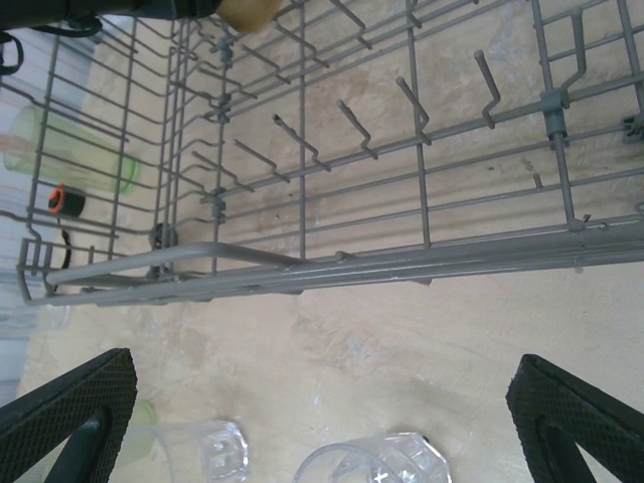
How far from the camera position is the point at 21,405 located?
6.6 cm

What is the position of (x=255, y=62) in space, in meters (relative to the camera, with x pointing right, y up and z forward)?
(-0.078, 0.212, 0.474)

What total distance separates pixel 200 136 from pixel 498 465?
18.04 inches

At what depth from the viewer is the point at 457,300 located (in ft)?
0.964

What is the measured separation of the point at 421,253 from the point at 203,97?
0.408m

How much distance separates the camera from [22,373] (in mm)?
650

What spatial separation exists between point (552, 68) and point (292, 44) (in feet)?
0.893

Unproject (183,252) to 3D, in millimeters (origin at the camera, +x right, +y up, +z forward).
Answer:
(-52, -5, 151)

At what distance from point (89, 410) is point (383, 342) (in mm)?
263

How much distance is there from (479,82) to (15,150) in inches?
20.27

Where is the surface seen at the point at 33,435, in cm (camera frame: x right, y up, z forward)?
(-4.7, -3.2, 6.5)

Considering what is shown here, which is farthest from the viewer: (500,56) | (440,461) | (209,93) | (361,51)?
(209,93)

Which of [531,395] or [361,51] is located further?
[361,51]

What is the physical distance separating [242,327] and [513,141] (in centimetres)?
29.9

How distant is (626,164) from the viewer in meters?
0.252

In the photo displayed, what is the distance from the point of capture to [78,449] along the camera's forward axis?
0.268 ft

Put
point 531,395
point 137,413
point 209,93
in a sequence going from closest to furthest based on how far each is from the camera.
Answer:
point 531,395 → point 137,413 → point 209,93

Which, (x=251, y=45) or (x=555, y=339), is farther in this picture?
(x=251, y=45)

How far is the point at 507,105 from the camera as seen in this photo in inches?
11.86

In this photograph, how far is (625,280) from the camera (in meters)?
0.241

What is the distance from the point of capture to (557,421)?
0.076 meters

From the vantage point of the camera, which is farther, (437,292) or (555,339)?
(437,292)

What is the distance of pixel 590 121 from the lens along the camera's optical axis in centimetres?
26.8
